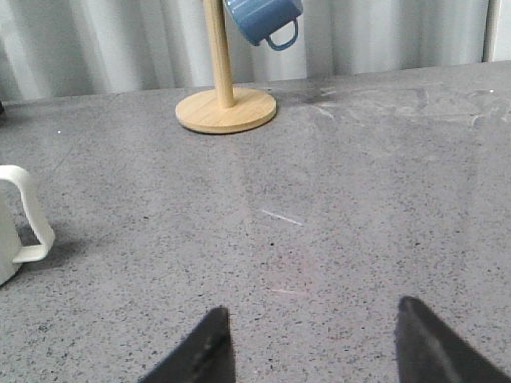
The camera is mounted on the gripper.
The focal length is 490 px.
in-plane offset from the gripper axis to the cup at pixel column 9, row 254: Left: 22.6 centimetres and down: 9.3 centimetres.
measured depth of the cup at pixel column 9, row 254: 36.9 centimetres.
